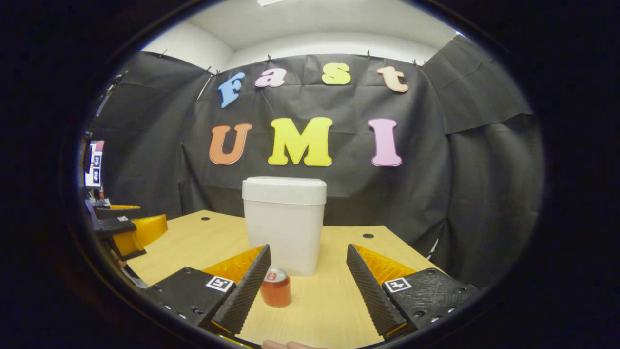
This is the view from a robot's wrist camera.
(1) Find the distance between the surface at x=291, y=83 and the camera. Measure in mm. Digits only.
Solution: 883
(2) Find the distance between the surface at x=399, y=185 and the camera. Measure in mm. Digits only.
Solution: 751
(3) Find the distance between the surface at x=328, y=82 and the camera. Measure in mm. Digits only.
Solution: 851
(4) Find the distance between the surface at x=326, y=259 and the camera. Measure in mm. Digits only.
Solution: 462
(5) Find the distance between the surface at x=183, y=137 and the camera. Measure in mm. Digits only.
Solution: 853
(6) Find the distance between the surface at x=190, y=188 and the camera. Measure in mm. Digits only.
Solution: 901
